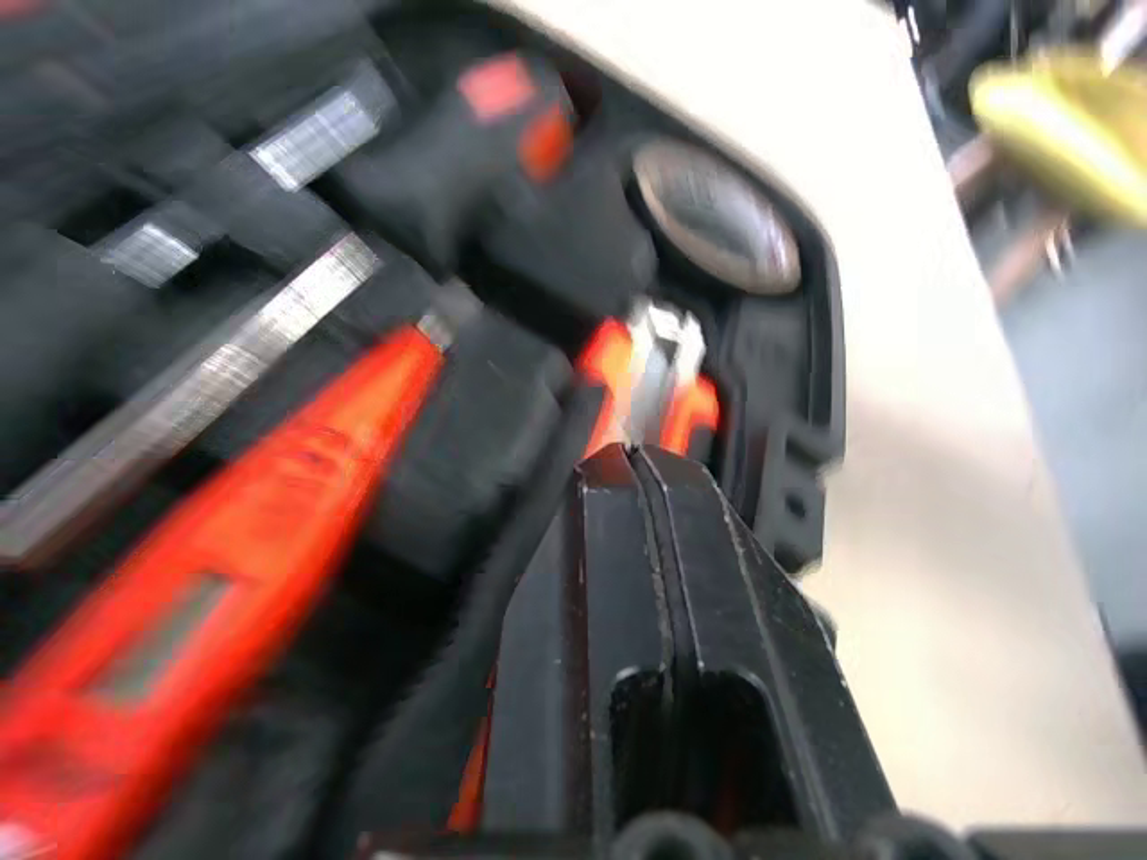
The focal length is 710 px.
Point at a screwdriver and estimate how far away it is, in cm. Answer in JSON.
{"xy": [113, 706], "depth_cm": 7.0}
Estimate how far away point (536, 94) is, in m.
0.173
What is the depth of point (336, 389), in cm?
10.4
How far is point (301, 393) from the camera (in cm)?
10.3
